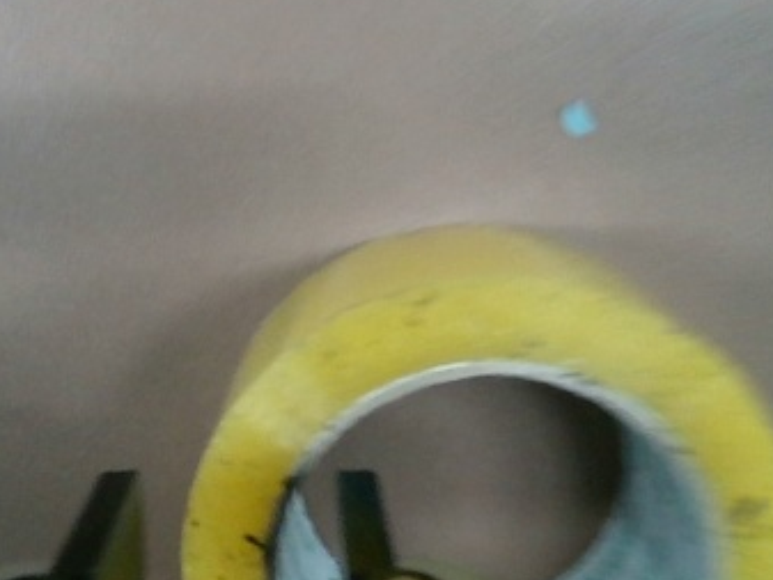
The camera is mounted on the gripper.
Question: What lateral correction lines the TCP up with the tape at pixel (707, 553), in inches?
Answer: From here, 3.2 in right.

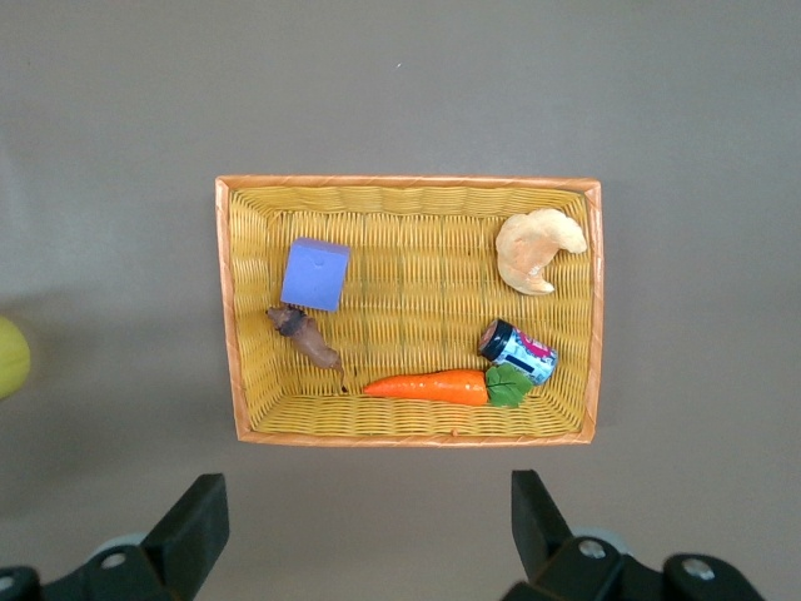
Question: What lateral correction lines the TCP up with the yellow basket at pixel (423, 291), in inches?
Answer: From here, 1.5 in right.

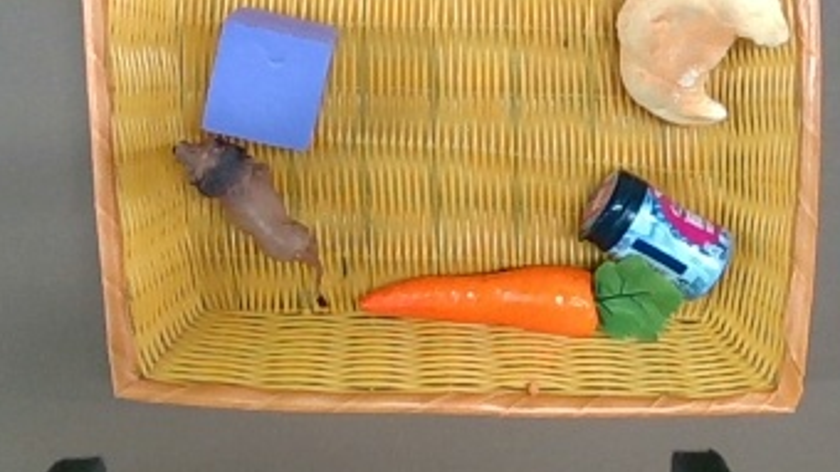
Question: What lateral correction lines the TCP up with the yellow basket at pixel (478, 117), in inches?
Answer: From here, 1.1 in right.

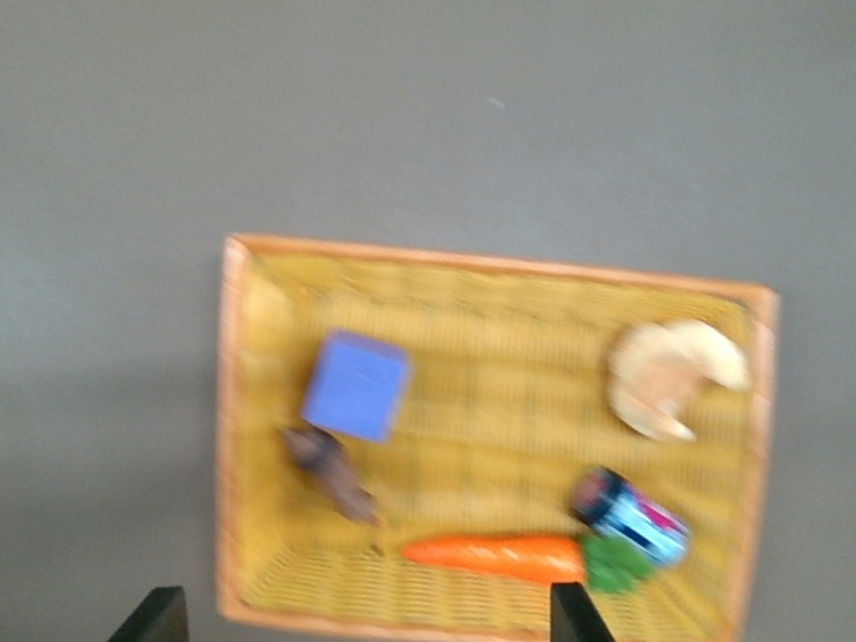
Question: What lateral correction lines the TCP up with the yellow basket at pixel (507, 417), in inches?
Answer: From here, 3.6 in right.

